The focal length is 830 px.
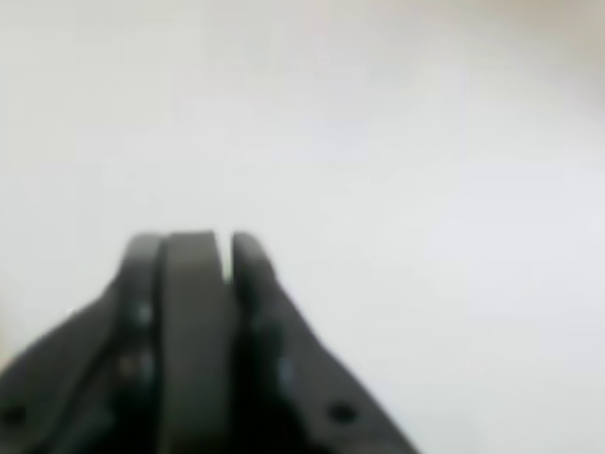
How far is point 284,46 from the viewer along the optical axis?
156mm

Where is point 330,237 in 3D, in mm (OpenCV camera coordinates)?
(5, 2, 160)

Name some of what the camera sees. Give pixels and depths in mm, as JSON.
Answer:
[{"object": "blurred white tabletop", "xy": [266, 107], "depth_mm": 156}]

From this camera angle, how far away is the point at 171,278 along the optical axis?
10.6 cm

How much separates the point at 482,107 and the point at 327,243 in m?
0.039

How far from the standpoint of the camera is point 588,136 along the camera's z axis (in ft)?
0.568

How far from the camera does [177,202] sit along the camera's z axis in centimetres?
15.2

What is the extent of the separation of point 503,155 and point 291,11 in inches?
1.93

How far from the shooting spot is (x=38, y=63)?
0.476 feet

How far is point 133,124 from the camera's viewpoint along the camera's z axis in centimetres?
14.9

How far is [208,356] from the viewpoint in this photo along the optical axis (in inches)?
3.83

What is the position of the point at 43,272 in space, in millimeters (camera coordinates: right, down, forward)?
(-47, 8, 146)

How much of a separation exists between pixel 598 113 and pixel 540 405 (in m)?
0.058

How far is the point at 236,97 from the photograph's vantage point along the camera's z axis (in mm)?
154

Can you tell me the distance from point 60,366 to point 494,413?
0.106m
